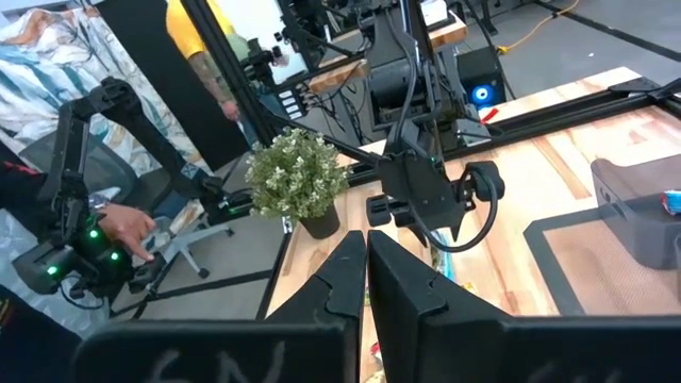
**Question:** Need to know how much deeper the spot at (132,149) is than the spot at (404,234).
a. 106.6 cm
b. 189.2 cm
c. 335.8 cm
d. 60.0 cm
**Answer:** b.

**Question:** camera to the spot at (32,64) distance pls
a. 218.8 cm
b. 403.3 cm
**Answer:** a.

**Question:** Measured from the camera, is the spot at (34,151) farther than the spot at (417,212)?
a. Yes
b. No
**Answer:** a.

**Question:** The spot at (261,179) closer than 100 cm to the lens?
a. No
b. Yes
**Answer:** b.

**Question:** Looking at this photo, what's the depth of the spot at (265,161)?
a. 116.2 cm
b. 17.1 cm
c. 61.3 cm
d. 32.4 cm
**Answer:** c.

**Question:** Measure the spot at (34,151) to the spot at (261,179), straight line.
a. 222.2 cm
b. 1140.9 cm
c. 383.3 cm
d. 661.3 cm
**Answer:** a.

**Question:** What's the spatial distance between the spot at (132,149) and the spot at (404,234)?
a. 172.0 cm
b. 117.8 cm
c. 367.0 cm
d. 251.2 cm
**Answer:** d.

